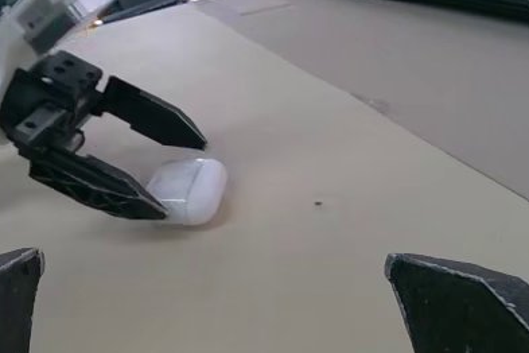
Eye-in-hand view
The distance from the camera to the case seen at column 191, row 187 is 0.29 metres.
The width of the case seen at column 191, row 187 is 0.04 metres.
